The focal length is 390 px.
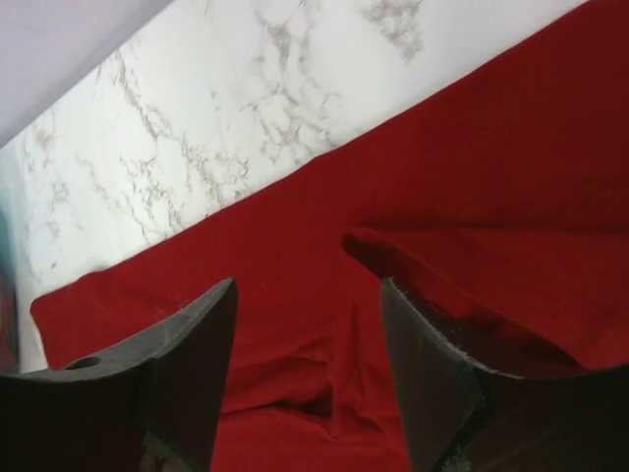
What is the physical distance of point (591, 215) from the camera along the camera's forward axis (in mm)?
173

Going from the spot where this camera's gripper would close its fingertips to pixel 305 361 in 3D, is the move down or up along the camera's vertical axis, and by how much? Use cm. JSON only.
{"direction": "down", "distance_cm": 6.3}

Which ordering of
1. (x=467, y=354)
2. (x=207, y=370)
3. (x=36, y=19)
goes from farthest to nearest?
(x=36, y=19) > (x=207, y=370) > (x=467, y=354)

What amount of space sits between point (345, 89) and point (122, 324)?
0.29 m

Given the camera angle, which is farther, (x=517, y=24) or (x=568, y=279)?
(x=517, y=24)

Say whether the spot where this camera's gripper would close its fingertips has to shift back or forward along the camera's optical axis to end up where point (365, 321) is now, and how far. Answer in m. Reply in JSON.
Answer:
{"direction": "forward", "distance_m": 0.071}

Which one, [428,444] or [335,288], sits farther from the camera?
[335,288]

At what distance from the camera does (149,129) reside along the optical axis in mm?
341

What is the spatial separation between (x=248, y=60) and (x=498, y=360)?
0.885ft

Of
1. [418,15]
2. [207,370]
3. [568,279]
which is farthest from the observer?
[418,15]

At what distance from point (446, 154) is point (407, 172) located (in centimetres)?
2.3

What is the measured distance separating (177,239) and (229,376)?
0.12 meters

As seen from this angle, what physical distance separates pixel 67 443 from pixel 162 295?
29.6 cm

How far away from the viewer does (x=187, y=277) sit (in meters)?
0.32

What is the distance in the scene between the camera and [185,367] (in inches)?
3.66

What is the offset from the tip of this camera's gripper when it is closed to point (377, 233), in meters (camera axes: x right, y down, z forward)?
(0.038, -0.023, 0.065)

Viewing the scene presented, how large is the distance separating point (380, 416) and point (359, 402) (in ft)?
0.05

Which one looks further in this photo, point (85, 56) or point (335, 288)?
point (85, 56)

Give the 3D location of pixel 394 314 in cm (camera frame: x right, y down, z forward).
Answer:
(2.8, 2.6, 13.2)

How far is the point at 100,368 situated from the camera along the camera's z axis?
2.74 inches

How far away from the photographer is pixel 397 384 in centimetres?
12.8

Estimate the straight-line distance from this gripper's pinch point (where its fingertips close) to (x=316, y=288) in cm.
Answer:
10.3

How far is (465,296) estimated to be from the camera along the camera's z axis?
0.20 metres

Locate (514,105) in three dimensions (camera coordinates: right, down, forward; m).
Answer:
(0.099, -0.065, 0.187)

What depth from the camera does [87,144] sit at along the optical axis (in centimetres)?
39.2

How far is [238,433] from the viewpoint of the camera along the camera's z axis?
296 mm

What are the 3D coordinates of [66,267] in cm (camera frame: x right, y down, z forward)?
(-27.8, 3.5, 42.9)
